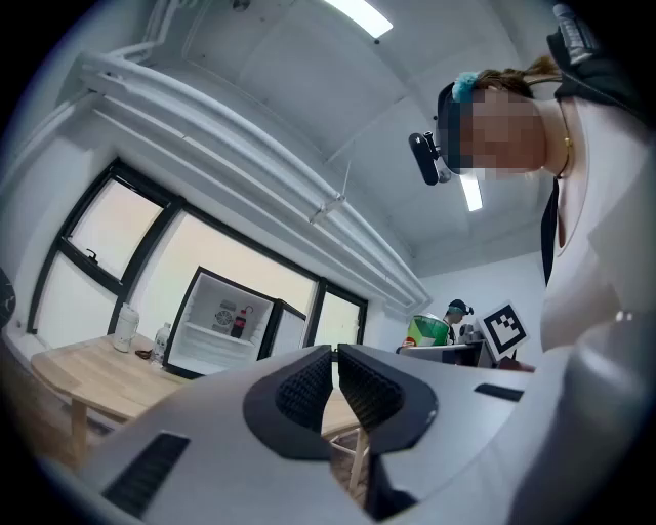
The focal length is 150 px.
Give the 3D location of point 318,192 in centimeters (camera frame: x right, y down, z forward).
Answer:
(-7.8, -50.5, 102.7)

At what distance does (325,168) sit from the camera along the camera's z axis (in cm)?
180.6

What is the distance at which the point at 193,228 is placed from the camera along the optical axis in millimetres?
1079

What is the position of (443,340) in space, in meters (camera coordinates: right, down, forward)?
(0.172, 0.117, 0.189)

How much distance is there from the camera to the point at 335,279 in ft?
6.028

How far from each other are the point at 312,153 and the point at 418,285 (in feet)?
7.590

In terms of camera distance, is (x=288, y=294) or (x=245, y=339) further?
(x=288, y=294)

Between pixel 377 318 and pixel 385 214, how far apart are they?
1.729 meters

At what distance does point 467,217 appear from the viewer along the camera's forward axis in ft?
6.870

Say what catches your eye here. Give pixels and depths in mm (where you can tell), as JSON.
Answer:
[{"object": "can", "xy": [429, 331], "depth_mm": 195}, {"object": "wooden desk", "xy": [73, 374]}, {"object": "cup", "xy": [125, 329]}, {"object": "small fridge", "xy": [221, 331], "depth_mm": 704}]

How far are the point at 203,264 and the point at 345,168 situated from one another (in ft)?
6.716

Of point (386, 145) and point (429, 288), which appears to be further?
point (429, 288)

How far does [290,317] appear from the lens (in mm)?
838

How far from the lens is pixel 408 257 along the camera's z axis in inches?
115.88

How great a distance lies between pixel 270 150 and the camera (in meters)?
0.789

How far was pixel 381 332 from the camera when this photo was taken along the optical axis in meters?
2.005

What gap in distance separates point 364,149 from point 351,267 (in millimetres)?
1514

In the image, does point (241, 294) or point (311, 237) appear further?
point (311, 237)
